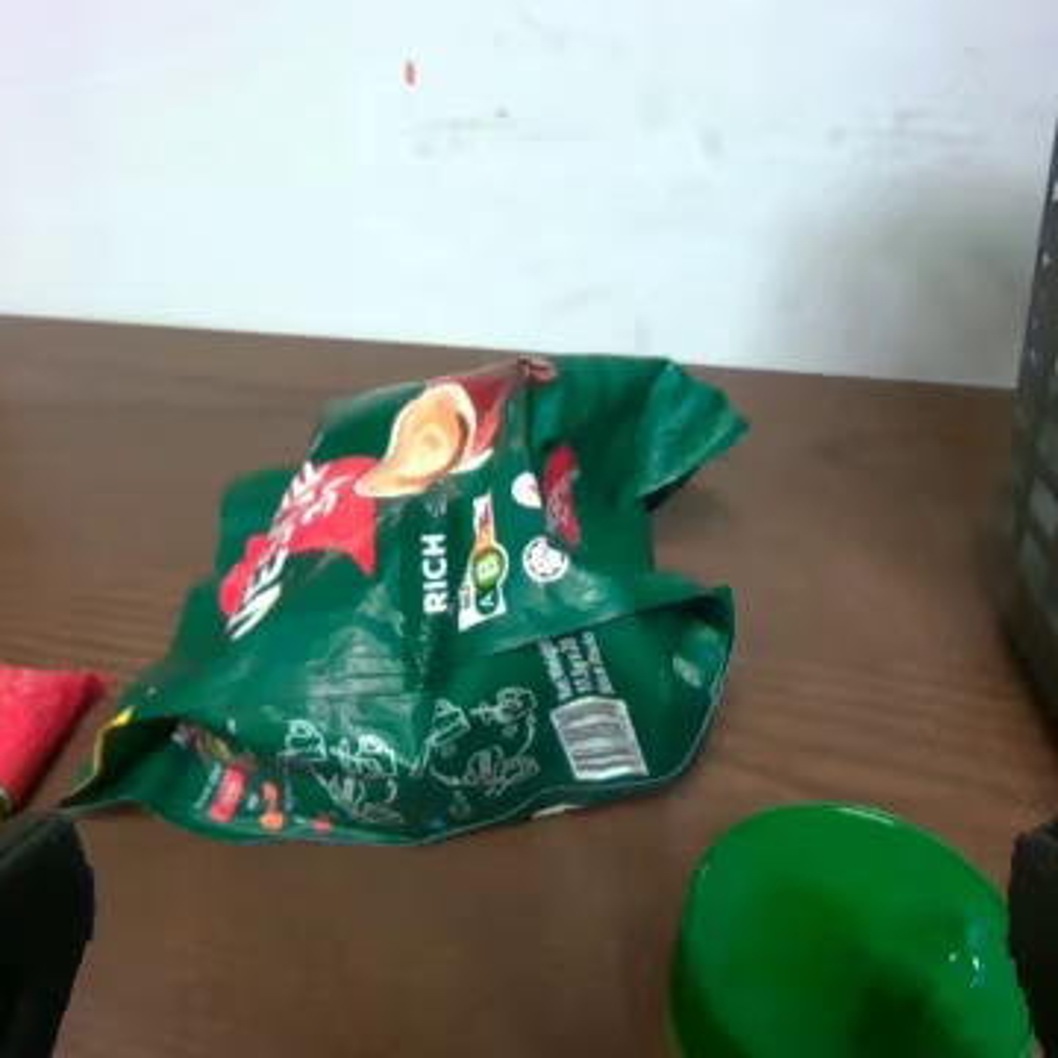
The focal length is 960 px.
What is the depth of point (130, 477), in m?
0.494
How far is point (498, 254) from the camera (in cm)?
60.2
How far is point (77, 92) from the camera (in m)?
0.596
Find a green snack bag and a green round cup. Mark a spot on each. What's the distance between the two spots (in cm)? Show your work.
Green snack bag: at (439, 674), depth ~ 27.2 cm
Green round cup: at (844, 956), depth ~ 18.1 cm
Offset in the image plane ~ 9.6 cm
Depth offset = 27.2 - 18.1 = 9.1 cm
Total distance = sqrt(offset in the image plane**2 + depth offset**2) = sqrt(9.6**2 + 9.1**2) = 13.2 cm
